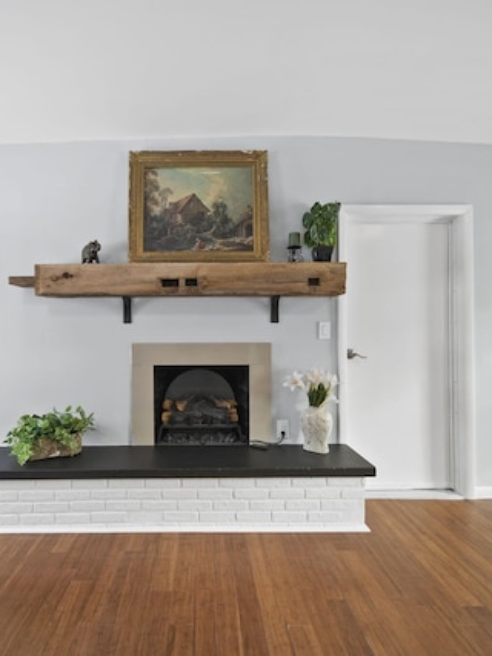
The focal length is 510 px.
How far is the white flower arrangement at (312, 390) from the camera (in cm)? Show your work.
Edges: (282, 384), (338, 384)
Physical size ≈ 33.5 cm
Size in the image = 338 - 282 = 56 px
Depth = focal length * physical size / size in the image = 510 * 33.5 / 56 = 305.1 cm
